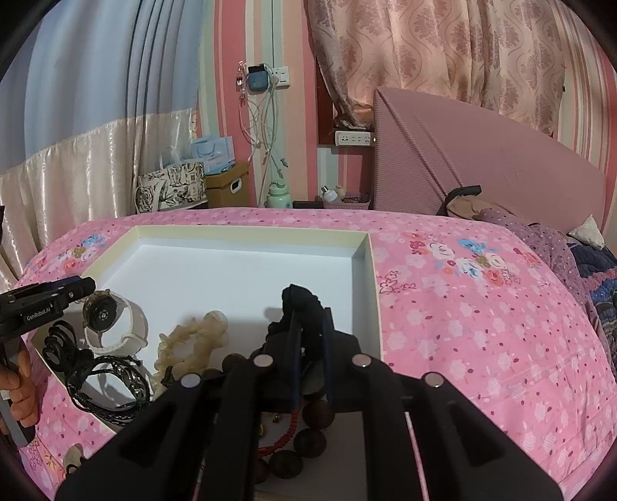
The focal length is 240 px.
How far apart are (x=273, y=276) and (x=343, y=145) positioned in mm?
805

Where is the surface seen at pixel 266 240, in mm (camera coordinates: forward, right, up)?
(270, -48, 14)

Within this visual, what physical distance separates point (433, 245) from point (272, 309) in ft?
0.666

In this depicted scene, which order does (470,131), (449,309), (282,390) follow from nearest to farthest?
(282,390) → (449,309) → (470,131)

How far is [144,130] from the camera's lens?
0.573m

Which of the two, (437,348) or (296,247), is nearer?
(437,348)

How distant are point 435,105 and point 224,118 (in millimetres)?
896

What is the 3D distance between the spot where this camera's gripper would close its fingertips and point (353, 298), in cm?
9.4

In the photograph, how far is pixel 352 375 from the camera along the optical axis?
0.071 metres

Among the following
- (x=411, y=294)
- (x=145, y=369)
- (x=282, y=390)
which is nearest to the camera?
(x=282, y=390)

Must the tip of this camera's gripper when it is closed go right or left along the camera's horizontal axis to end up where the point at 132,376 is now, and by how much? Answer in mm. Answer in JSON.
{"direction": "left", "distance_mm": 127}

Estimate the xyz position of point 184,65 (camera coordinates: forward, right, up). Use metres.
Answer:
(0.680, -0.539, 0.809)

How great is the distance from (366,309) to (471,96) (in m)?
1.115

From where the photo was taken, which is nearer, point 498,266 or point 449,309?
point 449,309

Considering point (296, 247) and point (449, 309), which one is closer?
point (449, 309)

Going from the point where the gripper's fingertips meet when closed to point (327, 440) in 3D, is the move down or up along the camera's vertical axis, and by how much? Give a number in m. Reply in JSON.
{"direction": "down", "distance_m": 0.074}

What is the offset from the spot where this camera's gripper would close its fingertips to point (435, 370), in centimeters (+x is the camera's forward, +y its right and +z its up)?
(0.9, 9.0, -4.8)

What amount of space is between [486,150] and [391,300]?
3.268ft

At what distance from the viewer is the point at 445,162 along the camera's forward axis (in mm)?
784

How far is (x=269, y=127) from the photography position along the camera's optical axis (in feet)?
2.967

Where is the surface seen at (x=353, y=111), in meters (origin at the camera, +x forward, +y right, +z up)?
(0.828, 0.180, 0.571)

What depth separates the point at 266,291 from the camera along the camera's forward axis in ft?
0.737

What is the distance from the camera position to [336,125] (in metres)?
0.875

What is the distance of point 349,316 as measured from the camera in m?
0.197

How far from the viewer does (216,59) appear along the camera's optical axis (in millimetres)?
726

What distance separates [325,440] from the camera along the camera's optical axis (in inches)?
4.01

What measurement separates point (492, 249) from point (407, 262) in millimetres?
159
